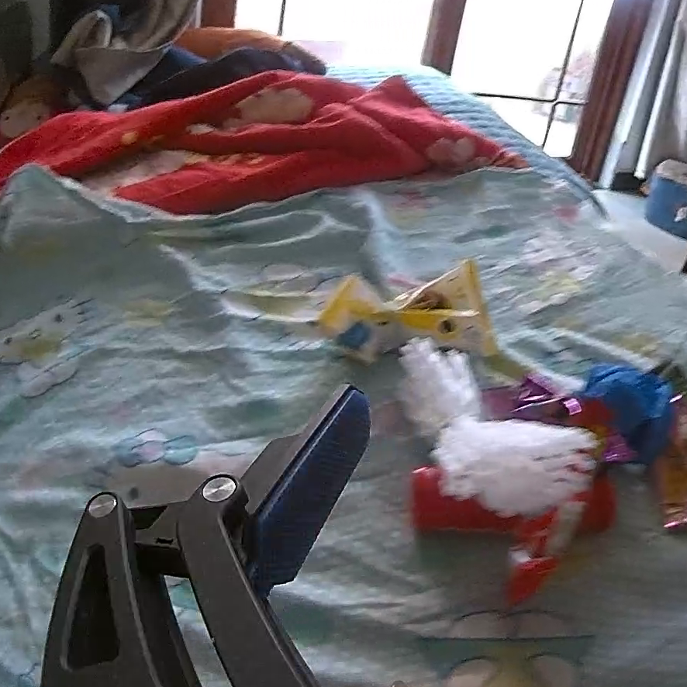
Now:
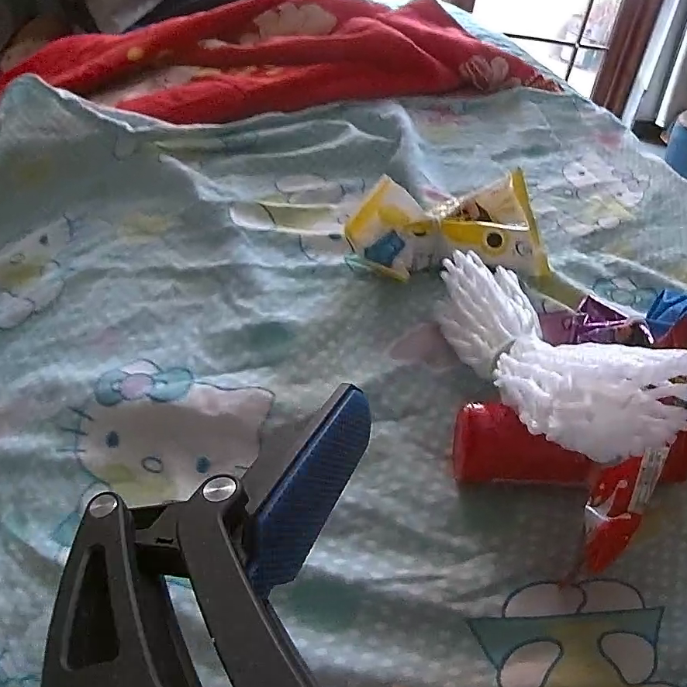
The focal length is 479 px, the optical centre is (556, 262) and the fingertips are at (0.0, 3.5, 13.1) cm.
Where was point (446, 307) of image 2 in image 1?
[405, 386]
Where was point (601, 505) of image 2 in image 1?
[522, 550]
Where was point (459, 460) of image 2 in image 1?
[415, 512]
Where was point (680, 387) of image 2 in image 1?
[577, 457]
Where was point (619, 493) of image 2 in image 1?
[542, 540]
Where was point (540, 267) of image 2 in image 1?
[489, 348]
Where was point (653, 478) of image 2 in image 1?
[568, 528]
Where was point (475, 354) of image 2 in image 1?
[427, 427]
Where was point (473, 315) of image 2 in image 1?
[424, 395]
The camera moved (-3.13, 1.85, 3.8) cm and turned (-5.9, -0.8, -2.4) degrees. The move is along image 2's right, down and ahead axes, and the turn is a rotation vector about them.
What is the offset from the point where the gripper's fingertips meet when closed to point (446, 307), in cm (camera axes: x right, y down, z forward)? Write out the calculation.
Match in image 1: (405, 386)
Lens distortion: too large to triangulate
Depth by eye ≈ 23.0 cm
Right of the camera = (x - centre x) * depth / focal length = (446 - 556) * 23.0 / 479 = -5.3 cm
Down from the camera = (y - centre y) * depth / focal length = (307 - 262) * 23.0 / 479 = 2.2 cm
Offset = (right, down, depth) - fingertips = (-5.3, 2.2, 23.0) - (0.0, 3.5, 13.1) = (-5.3, -1.3, 9.9) cm
If I closed now, would that point be between the fingertips? no
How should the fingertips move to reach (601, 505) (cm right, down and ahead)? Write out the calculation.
Match in image 1: (522, 550)
Lens distortion: too large to triangulate
Depth by eye ≈ 14.8 cm
Right of the camera ≈ 1.5 cm
Down from the camera ≈ 8.3 cm
Offset = (right, down, depth) - fingertips = (1.5, 8.3, 14.8) - (0.0, 3.5, 13.1) = (1.5, 4.8, 1.7) cm
If I closed now, would that point be between the fingertips? no
